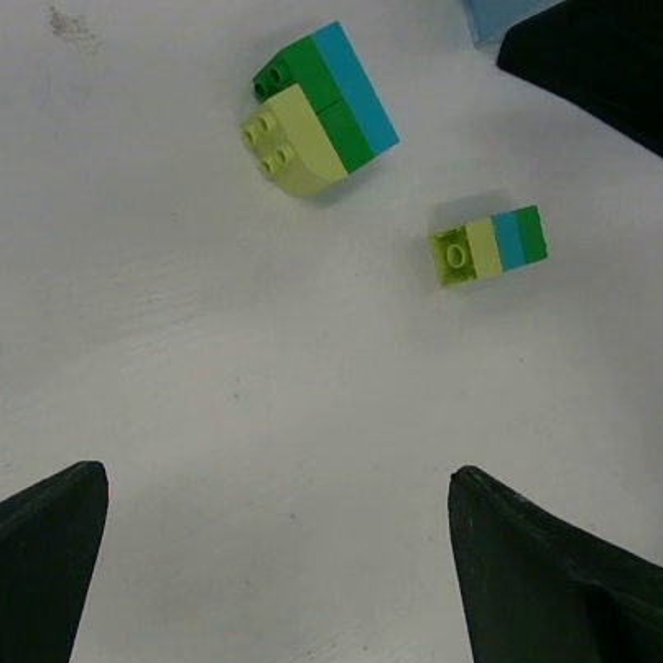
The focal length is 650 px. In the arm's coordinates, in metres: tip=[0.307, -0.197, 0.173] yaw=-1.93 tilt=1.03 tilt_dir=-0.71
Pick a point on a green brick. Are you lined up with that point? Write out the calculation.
Green brick: pixel (535, 247)
Spot straight below the gripper: (109, 457)
Gap right in the picture ~ 0.227 m
Gap up in the picture ~ 0.118 m
Picture right, in the arm's axes = (cos(yaw), sin(yaw)) = (cos(-1.93), sin(-1.93)) = (-0.352, -0.936)
Picture up, in the arm's axes = (-sin(yaw), cos(yaw)) = (0.936, -0.352)
Move = gap right * picture right + gap up * picture up = 0.227 * (-0.352, -0.936) + 0.118 * (0.936, -0.352) = (0.031, -0.254) m
Target = tip + move = (0.307, -0.197) + (0.031, -0.254) = (0.338, -0.451) m
Length of the move = sqrt(0.031**2 + (-0.254)**2) = 0.256 m
Lined up (within 0.02 m)? 0.256 >= 0.02, so no
